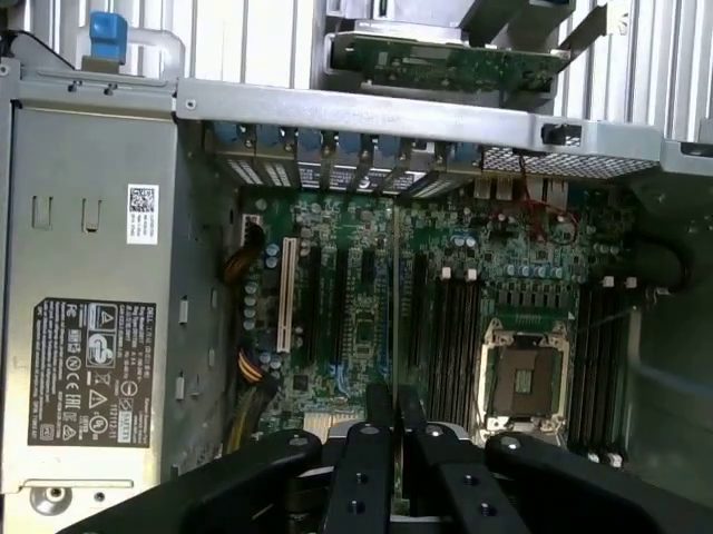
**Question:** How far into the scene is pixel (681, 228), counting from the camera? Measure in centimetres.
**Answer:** 32.2 centimetres

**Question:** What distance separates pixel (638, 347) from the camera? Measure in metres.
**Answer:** 0.366 metres

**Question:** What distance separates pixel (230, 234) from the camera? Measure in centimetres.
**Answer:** 31.9 centimetres

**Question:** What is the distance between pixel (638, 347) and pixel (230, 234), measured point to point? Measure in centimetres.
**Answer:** 34.6 centimetres

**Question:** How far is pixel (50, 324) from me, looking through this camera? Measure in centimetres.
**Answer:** 18.5 centimetres

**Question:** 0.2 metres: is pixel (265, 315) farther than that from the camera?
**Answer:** yes

